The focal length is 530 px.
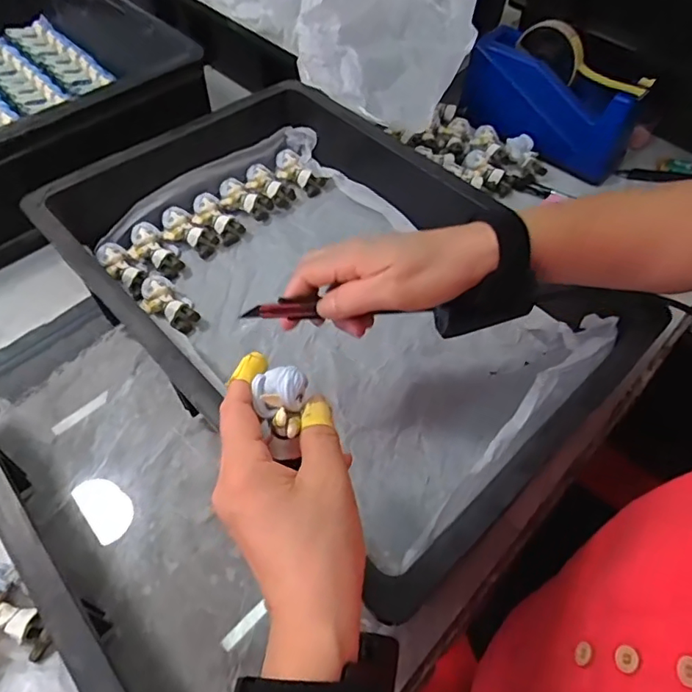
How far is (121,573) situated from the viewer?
38.0cm

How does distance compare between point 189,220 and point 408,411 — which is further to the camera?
point 189,220

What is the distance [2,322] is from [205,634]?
34.6 cm

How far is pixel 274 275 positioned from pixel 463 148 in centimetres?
28.4

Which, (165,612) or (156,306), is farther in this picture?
(156,306)

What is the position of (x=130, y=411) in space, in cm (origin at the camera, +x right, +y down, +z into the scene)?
(-18.3, 5.6, 45.3)

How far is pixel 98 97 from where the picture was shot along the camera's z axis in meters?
0.52

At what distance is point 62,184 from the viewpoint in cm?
48.0

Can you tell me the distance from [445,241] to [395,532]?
21.0 centimetres

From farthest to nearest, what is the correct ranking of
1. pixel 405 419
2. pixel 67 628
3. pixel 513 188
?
pixel 513 188
pixel 405 419
pixel 67 628

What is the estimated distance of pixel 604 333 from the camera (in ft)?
1.36

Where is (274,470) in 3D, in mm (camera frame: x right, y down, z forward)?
(-34, 59, 255)

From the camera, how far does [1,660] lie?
31.6cm

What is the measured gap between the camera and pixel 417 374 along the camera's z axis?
0.47 metres

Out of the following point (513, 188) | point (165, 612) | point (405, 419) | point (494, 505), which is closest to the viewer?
point (494, 505)

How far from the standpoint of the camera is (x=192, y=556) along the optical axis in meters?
0.39

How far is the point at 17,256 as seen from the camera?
565 millimetres

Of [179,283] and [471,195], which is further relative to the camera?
[179,283]

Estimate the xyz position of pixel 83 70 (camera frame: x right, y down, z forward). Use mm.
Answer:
(-341, -358, 693)

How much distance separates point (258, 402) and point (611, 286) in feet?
0.88

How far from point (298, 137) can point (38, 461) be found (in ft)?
1.36

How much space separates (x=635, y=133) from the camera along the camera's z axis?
0.62 metres

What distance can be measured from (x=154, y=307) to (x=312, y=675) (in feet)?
1.18
